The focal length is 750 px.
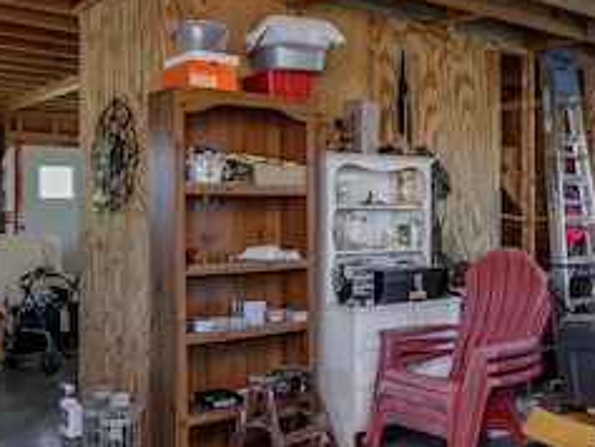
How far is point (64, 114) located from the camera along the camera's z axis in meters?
10.3

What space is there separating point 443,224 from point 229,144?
1.88 meters

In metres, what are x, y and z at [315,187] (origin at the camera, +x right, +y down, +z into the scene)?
(0.12, -0.21, 4.27)

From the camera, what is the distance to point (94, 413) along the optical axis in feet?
13.4

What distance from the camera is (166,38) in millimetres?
4063

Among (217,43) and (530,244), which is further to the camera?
(530,244)

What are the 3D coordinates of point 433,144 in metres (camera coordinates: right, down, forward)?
(0.99, -0.56, 5.31)

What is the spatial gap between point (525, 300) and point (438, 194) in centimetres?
147

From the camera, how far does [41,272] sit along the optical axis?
693 cm

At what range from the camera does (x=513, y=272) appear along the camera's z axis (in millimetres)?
3926

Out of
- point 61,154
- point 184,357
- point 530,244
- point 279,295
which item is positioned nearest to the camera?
point 184,357

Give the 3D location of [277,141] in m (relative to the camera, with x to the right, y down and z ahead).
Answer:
(-0.10, -0.47, 4.37)

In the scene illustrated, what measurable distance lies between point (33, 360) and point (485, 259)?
15.0 ft

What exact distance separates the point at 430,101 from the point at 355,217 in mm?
1217

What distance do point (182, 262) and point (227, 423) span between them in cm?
105

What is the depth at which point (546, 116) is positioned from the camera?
5.88 m

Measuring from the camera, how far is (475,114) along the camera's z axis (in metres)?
5.59

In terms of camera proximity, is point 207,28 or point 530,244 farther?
point 530,244

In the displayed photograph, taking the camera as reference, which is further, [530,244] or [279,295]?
[530,244]

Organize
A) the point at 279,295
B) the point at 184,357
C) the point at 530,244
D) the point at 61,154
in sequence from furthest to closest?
the point at 61,154 → the point at 530,244 → the point at 279,295 → the point at 184,357

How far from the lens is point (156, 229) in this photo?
387 cm

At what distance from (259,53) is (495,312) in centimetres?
187

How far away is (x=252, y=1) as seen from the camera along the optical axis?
4.38 m
